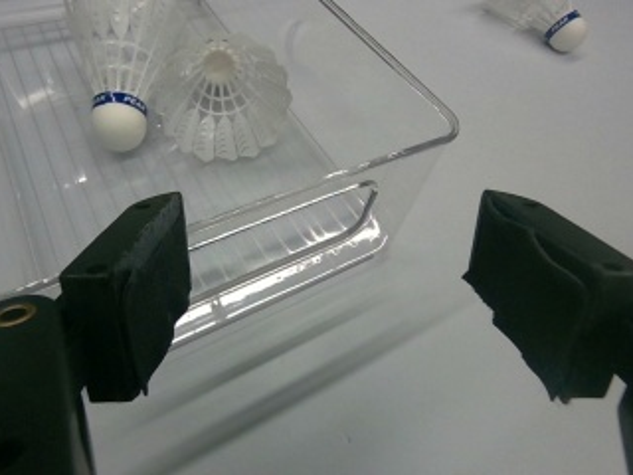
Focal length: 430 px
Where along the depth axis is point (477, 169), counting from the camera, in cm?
25.7
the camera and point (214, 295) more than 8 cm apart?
yep
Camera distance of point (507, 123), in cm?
28.8
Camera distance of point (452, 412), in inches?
6.8
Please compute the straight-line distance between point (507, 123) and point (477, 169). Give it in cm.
5.6
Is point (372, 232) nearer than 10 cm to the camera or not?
nope
